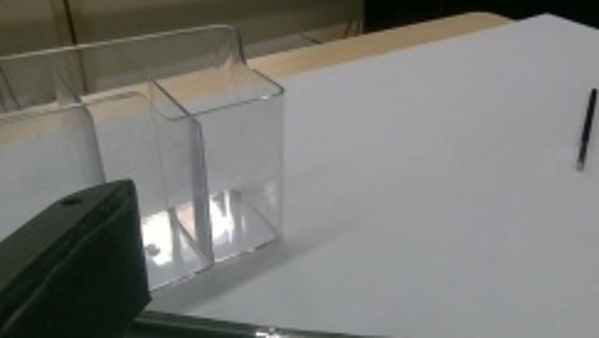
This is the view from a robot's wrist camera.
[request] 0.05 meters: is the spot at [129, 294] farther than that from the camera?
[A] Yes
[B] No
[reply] A
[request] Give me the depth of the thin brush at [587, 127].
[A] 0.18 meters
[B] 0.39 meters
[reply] B
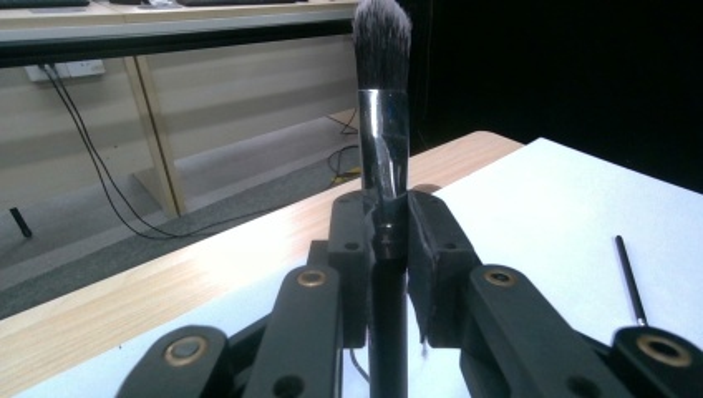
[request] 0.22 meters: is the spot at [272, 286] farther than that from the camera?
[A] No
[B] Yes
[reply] B
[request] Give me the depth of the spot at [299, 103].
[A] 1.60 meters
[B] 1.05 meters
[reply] A
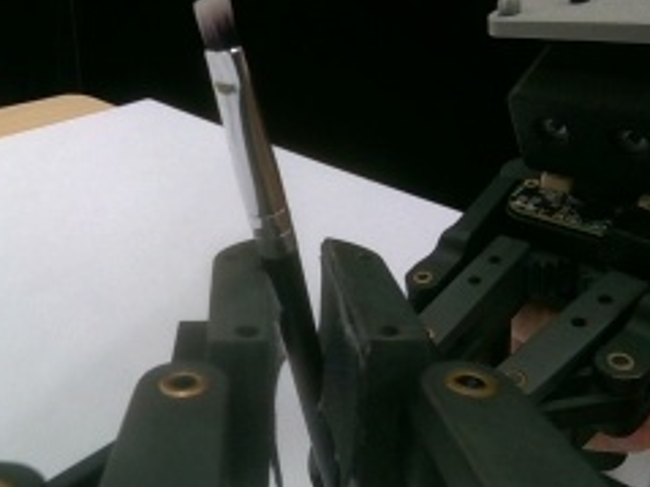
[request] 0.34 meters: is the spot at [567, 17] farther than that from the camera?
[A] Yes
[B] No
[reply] B
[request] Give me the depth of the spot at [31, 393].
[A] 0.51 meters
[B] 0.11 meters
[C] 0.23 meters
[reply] C
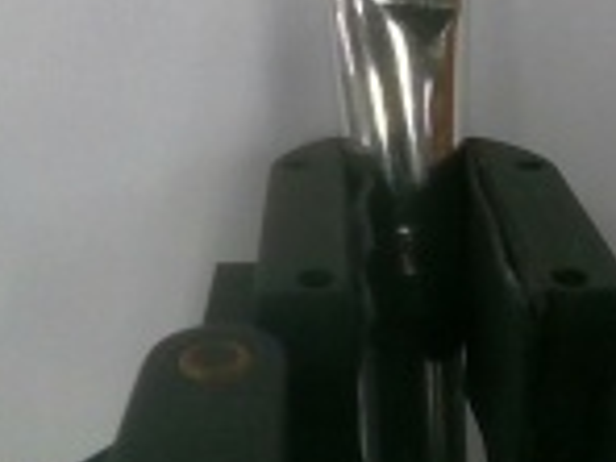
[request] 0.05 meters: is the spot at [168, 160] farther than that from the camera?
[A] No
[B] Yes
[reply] B
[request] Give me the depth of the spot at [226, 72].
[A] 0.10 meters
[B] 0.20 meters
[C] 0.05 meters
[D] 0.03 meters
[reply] A
